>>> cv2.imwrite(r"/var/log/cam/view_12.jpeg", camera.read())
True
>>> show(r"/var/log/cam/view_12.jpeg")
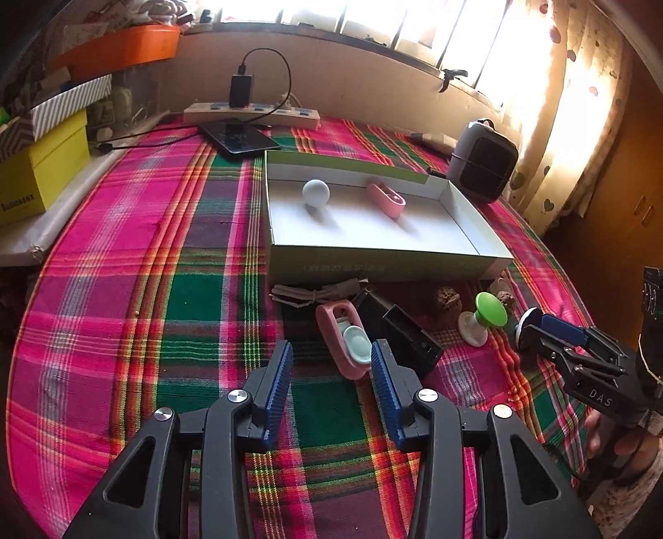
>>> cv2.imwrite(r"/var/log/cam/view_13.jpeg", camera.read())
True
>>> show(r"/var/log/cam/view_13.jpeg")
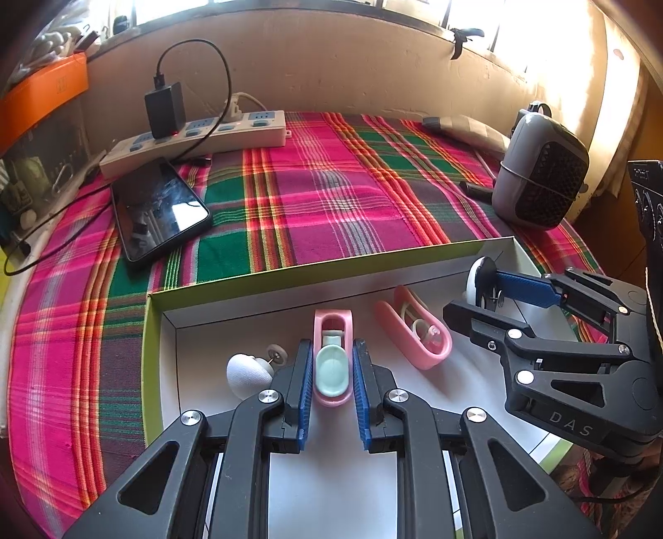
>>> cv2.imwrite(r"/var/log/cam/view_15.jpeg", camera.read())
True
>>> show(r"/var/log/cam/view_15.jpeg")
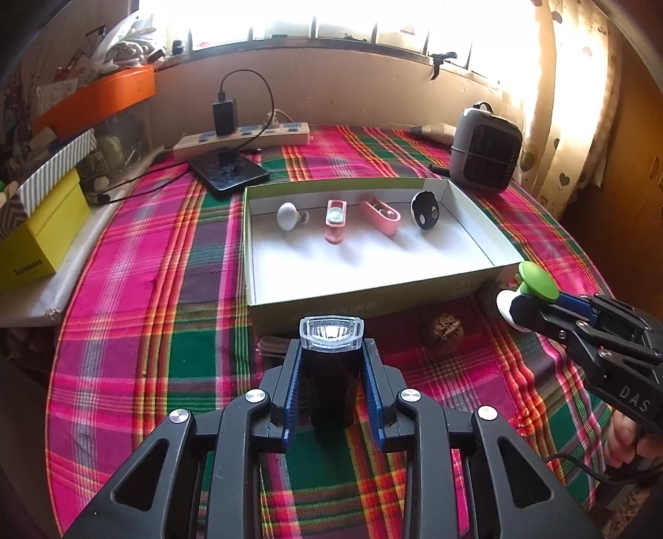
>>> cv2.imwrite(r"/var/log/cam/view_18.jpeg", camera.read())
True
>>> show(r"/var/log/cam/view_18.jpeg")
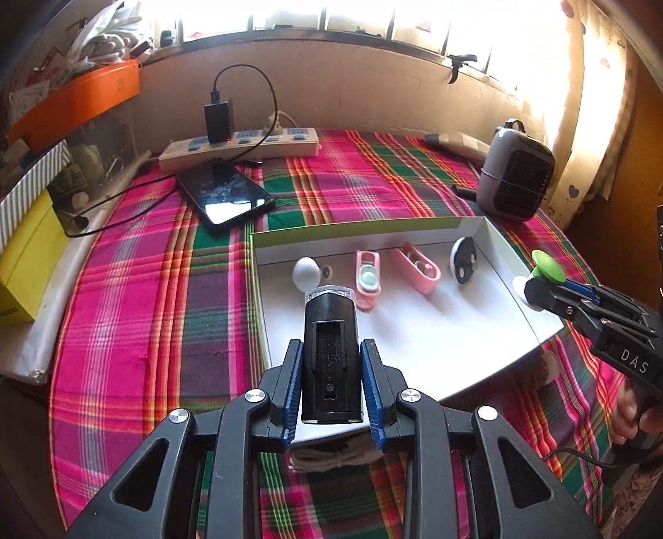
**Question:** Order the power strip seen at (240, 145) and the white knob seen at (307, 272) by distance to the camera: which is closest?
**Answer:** the white knob

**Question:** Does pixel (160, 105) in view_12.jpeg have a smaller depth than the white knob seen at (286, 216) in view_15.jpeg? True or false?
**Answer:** false

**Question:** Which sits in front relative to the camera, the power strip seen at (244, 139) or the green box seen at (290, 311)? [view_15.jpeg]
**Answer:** the green box

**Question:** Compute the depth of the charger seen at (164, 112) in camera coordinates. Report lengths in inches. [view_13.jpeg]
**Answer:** 7.9 inches

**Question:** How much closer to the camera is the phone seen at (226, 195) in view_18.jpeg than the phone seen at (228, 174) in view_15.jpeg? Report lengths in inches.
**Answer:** 1.7 inches

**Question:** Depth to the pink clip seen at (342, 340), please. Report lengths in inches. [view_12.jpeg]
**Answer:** 5.3 inches

